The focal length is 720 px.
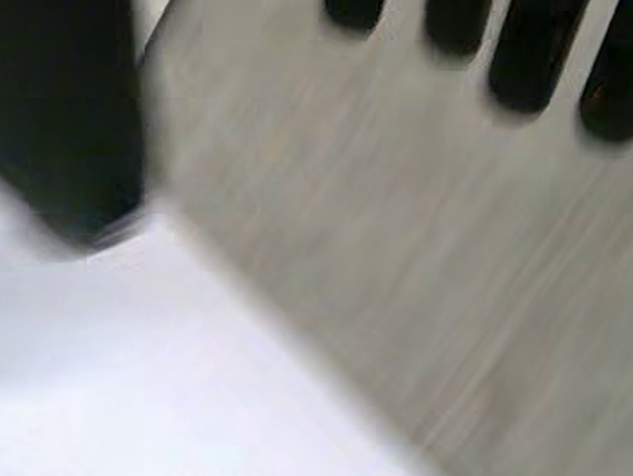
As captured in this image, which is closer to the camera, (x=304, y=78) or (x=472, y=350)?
(x=472, y=350)

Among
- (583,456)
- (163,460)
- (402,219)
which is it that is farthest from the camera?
(402,219)

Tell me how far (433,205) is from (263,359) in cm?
21.2

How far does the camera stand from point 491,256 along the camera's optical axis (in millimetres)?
637

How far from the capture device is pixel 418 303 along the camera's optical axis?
67.6 cm

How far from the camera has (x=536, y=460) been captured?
1.984 feet

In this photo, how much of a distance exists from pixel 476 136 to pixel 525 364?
0.209 m

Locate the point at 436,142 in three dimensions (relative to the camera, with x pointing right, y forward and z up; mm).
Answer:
(116, 674, 92)

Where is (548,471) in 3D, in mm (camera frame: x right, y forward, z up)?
(195, 598, -195)

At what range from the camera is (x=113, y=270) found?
66.2 cm

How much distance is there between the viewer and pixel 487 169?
0.643 metres

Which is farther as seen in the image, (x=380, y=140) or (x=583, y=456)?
(x=380, y=140)

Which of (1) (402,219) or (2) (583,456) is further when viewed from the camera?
(1) (402,219)

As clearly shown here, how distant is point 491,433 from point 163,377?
0.285 m

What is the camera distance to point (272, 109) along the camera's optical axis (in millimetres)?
795

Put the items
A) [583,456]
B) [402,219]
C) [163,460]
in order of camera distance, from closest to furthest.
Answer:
[163,460]
[583,456]
[402,219]

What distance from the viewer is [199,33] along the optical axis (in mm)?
868

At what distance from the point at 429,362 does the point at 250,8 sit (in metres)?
0.453

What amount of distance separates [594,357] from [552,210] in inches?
4.99

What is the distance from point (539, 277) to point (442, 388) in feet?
0.450

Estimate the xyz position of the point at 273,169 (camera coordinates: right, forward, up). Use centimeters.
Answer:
(-4.6, 78.8, 7.6)

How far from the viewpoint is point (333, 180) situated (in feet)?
2.433

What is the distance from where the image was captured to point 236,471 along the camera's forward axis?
0.508 metres
